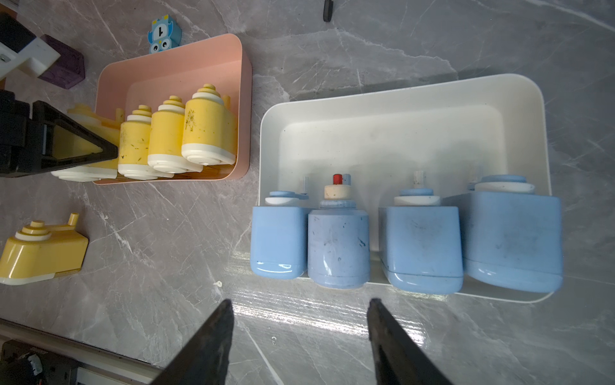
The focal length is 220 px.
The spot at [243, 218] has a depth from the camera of 30 centimetres.
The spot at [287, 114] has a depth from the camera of 27 centimetres.
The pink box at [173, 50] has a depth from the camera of 32 centimetres.
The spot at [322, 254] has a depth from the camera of 18 centimetres.
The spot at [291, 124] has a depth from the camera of 29 centimetres.
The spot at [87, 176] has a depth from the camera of 27 centimetres.
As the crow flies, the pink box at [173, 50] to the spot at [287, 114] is 21 centimetres.
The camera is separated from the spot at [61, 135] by 24 centimetres.
